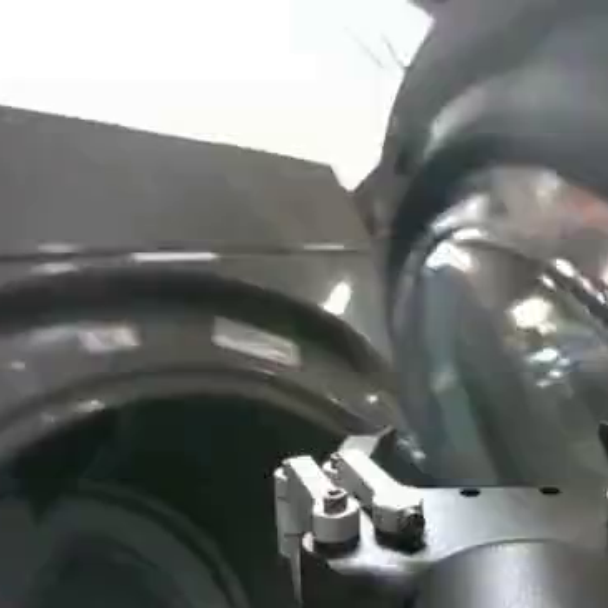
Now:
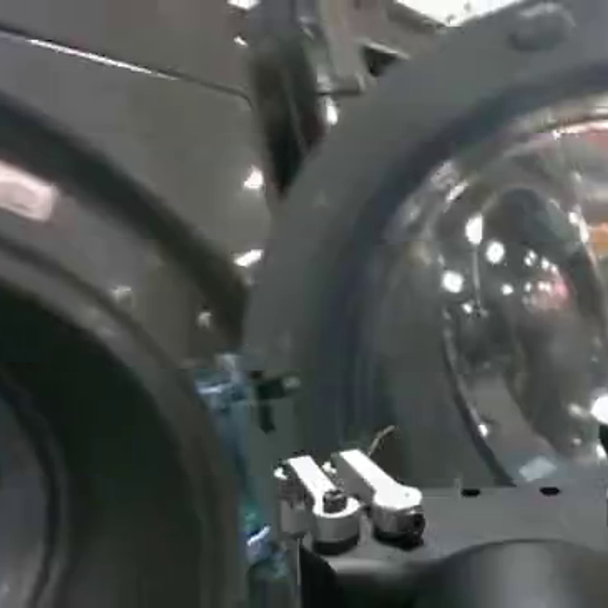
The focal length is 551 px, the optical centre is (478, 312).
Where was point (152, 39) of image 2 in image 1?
[316, 233]
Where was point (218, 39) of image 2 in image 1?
[347, 221]
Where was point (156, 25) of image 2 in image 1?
[316, 224]
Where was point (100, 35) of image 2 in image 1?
[293, 241]
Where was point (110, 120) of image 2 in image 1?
[313, 293]
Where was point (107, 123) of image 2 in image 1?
[311, 295]
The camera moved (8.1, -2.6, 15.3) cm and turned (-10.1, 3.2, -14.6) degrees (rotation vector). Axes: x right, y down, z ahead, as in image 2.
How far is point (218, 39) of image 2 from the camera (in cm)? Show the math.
Same point in image 1: (347, 221)
Lens distortion: small
Corrected for the turn = (347, 221) rotated by (10.1, -3.2, 14.6) degrees = (349, 79)
Shift in x = 349 − 218 = 131 px
Pixels from centre = 349 − 478 = -129 px
Depth = (focal length × move right − pixels from centre × move ahead) ÷ shift = (551 × 8.1 − (-129) × 15.3) ÷ 131 = (4463.1 − (-1973.7)) ÷ 131 = 6436.8 ÷ 131 = 49.1 cm
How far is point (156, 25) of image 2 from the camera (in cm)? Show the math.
Same point in image 1: (316, 224)
Lens distortion: small
Corrected for the turn = (316, 224) rotated by (10.1, -3.2, 14.6) degrees = (315, 73)
Shift in x = 315 − 156 = 159 px
Pixels from centre = 315 − 478 = -163 px
Depth = (focal length × move right − pixels from centre × move ahead) ÷ shift = (551 × 8.1 − (-163) × 15.3) ÷ 159 = (4463.1 − (-2493.9)) ÷ 159 = 6957 ÷ 159 = 43.8 cm
